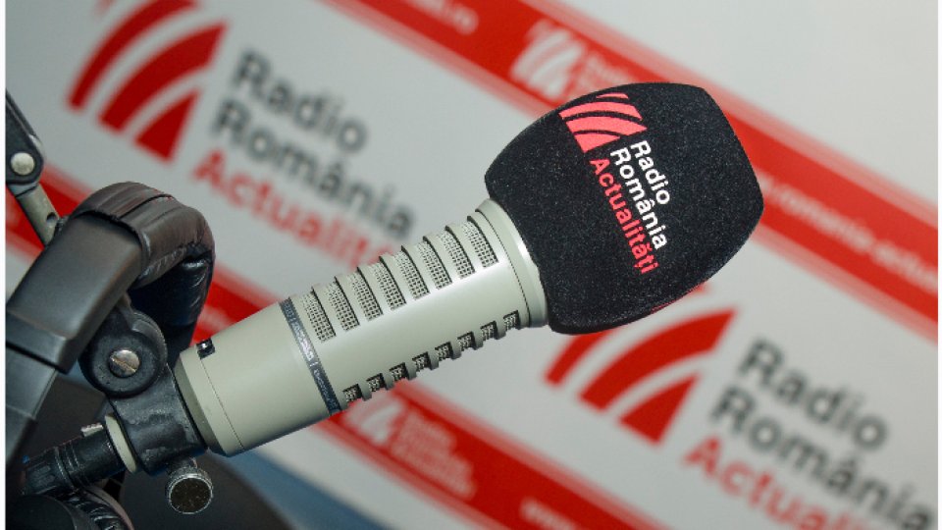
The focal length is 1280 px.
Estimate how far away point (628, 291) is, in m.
0.56
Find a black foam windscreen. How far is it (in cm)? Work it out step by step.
Position in the image: (626, 199)
Edge pixels: (530, 252), (738, 142)
Span in the image = sqrt((738 - 530)^2 + (252 - 142)^2) = 235 px
Physical span: about 10.3 cm
Depth = focal length * physical span / span in the image = 1280 * 10.3 / 235 = 56.1 cm
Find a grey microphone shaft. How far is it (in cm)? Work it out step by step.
Position in the image: (362, 332)
Edge pixels: (191, 411), (530, 258)
Span in the image = sqrt((530 - 191)^2 + (411 - 258)^2) = 372 px
Physical span: about 15.8 cm
Depth = focal length * physical span / span in the image = 1280 * 15.8 / 372 = 54.4 cm
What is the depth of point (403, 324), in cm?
54.4
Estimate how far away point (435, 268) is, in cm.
55.2
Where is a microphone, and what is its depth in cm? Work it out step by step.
Position in the image: (497, 265)
Edge pixels: (119, 442), (737, 147)
Span in the image = sqrt((737 - 119)^2 + (442 - 147)^2) = 685 px
Physical span: about 29.8 cm
Depth = focal length * physical span / span in the image = 1280 * 29.8 / 685 = 55.7 cm
